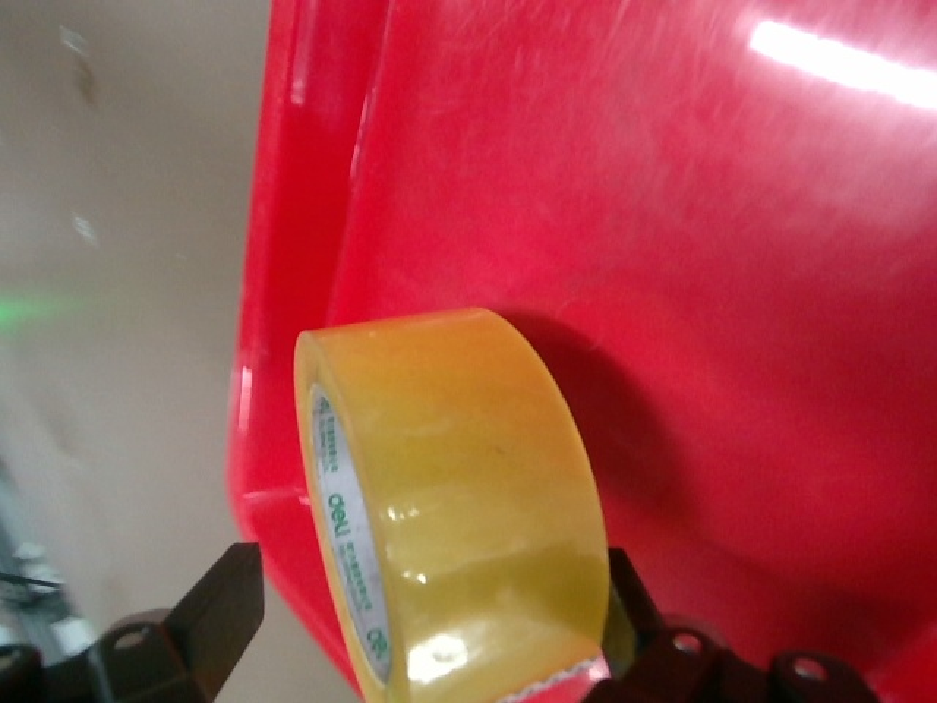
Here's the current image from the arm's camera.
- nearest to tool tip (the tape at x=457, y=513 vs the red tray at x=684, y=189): The tape
